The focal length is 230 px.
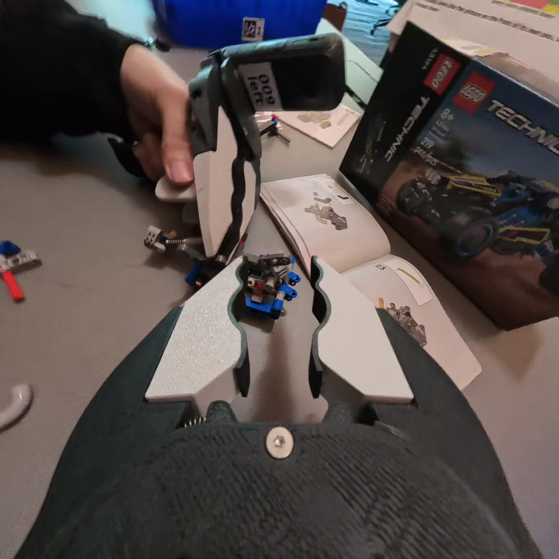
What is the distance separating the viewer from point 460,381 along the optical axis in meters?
0.199

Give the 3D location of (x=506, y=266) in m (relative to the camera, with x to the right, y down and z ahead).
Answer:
(0.201, -0.011, 0.208)

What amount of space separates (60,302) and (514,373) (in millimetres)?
380

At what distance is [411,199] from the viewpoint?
0.810ft

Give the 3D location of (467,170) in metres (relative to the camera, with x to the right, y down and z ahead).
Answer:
(0.160, -0.093, 0.200)

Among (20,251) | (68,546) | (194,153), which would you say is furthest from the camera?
(20,251)

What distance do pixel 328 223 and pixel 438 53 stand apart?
152 millimetres

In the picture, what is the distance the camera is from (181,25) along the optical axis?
1.223 feet

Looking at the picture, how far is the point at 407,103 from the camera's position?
0.702 ft

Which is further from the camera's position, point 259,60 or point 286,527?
point 259,60

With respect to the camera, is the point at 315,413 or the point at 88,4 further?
the point at 88,4

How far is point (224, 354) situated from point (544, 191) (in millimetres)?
248

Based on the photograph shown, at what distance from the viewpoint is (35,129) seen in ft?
0.695

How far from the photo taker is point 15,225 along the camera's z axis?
18.4cm

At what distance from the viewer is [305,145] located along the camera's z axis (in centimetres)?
32.9

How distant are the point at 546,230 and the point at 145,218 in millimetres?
327

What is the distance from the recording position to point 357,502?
0.042 m

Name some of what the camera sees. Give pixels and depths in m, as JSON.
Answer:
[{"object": "shock absorber", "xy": [163, 240], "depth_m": 0.181}, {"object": "grey curved tube", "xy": [15, 402], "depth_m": 0.128}, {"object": "blue bin", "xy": [235, 21], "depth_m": 0.397}, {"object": "open instruction booklet", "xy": [332, 220], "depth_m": 0.245}, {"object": "dark set box", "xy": [468, 181], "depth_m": 0.202}, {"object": "assembly", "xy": [269, 287], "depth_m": 0.166}]
